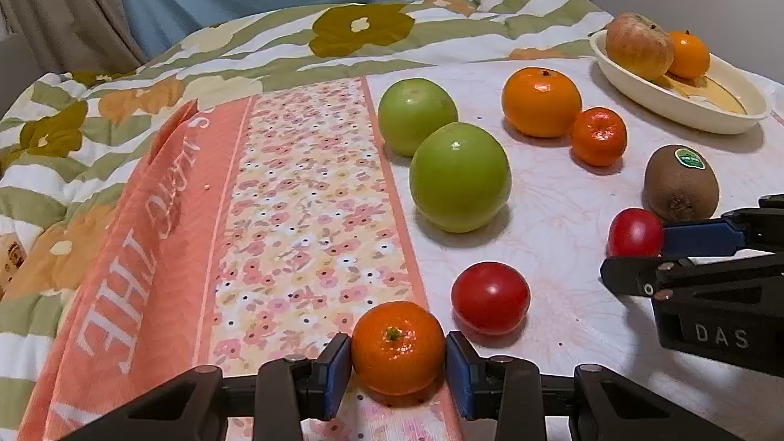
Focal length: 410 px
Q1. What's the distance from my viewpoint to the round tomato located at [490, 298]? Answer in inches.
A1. 6.4 inches.

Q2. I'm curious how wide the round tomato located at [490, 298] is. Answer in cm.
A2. 3.4 centimeters.

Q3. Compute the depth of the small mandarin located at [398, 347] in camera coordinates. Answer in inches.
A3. 5.5 inches.

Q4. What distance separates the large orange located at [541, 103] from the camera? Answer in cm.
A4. 24.9 centimeters.

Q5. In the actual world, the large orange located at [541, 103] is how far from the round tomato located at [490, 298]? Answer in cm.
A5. 15.7 centimeters.

